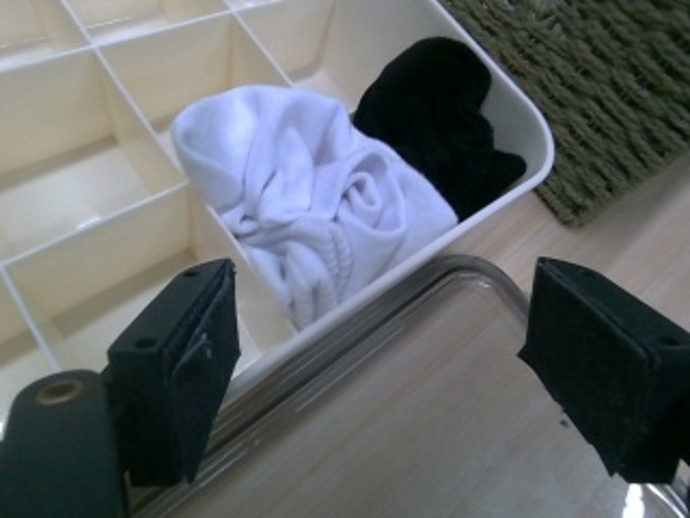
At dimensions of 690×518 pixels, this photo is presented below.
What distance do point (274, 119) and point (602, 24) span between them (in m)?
0.15

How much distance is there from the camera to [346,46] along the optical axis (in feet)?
0.75

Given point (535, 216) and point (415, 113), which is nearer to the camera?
point (415, 113)

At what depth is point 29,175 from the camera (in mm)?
184

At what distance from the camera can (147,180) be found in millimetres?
192

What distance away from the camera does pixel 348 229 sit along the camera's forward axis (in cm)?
13.9

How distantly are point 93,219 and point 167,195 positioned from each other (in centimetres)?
5.9

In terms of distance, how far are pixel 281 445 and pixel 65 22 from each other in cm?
18.4

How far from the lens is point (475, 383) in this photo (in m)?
0.20

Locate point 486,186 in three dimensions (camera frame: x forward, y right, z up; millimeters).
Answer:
(170, 51, 26)

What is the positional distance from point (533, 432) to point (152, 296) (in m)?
0.17

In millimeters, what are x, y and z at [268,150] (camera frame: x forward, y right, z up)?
(152, -25, 35)

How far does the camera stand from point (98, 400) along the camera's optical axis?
61 mm

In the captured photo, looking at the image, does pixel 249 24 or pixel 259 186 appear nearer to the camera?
pixel 259 186

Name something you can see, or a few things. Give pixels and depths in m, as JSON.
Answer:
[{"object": "white sock", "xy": [313, 188], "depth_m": 0.158}]

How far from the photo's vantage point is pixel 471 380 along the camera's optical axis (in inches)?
8.07

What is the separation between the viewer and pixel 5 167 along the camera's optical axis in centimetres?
17.9

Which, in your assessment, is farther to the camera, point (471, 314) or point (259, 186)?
point (471, 314)
